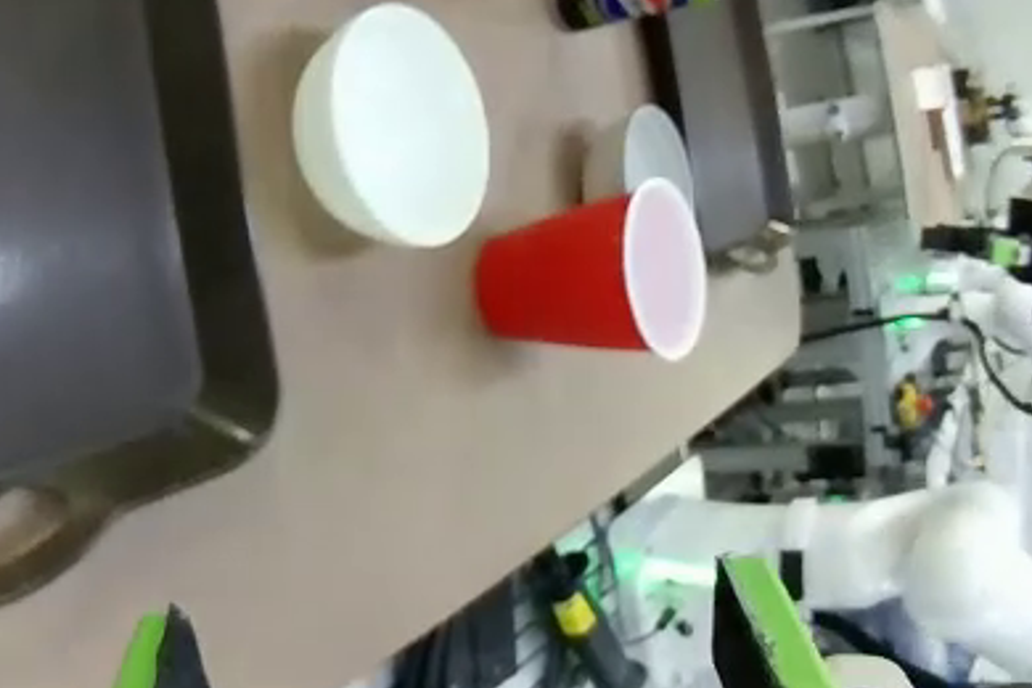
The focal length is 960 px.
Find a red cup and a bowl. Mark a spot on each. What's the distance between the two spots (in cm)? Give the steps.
Red cup: at (604, 273), depth ≈ 46.4 cm
Bowl: at (392, 125), depth ≈ 44.2 cm
Offset across the image ≈ 12.5 cm
Depth offset = 46.4 − 44.2 = 2.2 cm
Distance = √(offset across the image² + depth offset²) = √(12.5² + 2.2²) = 12.7 cm
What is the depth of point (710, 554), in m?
0.924
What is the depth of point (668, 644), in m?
0.949
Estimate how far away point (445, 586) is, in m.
0.494
